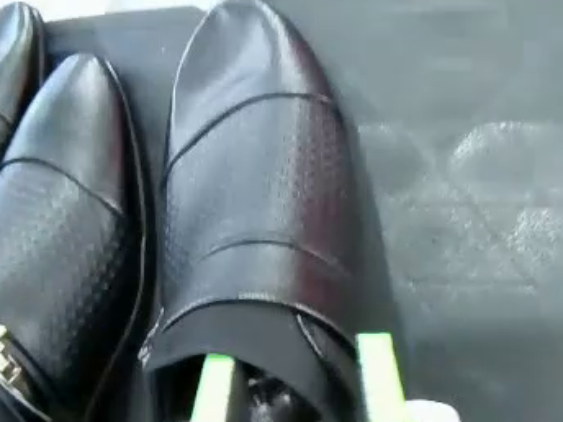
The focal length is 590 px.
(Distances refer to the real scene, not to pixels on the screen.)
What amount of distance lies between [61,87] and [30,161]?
4.2cm

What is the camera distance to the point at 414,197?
24.5 centimetres

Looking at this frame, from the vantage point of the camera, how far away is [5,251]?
24.0 centimetres

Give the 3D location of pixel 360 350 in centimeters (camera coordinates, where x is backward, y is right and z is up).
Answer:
(-13.2, 1.8, -3.2)

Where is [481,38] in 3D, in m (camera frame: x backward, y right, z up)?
(-0.240, 0.086, 0.075)

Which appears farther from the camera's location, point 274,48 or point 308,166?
point 274,48

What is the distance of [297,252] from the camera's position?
16.1 centimetres

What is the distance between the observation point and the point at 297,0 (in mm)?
273

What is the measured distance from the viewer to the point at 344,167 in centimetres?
20.9

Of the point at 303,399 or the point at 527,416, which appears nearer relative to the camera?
the point at 303,399

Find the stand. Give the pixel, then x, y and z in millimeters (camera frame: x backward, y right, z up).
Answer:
[503,184], at (-232, 91, 11)

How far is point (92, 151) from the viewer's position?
0.875 ft

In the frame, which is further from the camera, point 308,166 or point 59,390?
point 59,390

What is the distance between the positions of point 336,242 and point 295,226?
0.014 m

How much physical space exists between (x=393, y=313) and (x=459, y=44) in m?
0.119

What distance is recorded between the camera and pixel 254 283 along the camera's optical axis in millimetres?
150

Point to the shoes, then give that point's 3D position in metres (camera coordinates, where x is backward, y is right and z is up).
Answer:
(254, 233), at (-0.172, -0.008, -0.006)

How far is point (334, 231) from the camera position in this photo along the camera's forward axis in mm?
182

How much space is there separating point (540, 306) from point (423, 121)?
92 mm
